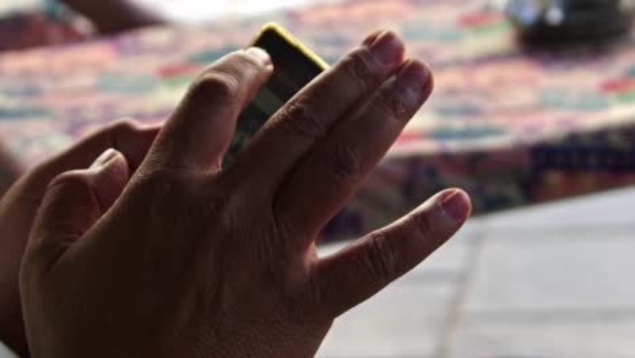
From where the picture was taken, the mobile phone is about 782 mm away.
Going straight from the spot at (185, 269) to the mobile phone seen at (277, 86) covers 142 mm.
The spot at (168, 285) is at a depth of 667 mm.
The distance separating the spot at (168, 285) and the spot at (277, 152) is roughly 65 mm.
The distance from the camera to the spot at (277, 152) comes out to 677 mm.
